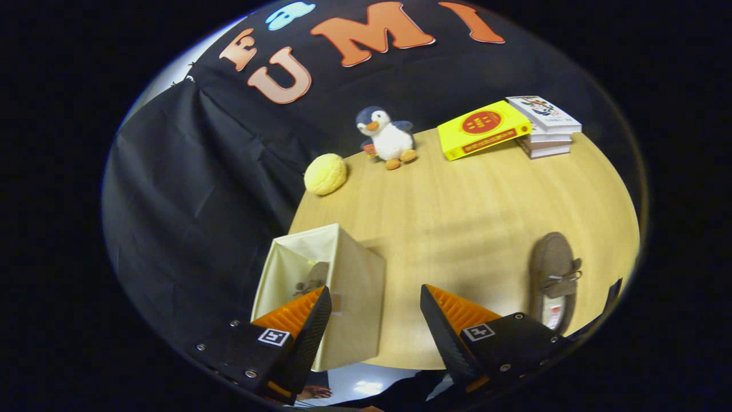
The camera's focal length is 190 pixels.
### If the camera may only move in a straight line, which of the yellow round plush or the yellow book is the shorter trip to bump?
the yellow book

### If the yellow book and the yellow round plush were accidentally swapped, on which side of the yellow round plush would the yellow book then be, right or left?
left

### Does the yellow book miss out on being the more distant of it and the yellow round plush from the lens?
yes

### Compared with panning left, does panning the camera right carry more or less chance of the yellow book blocking the middle of the view?
more

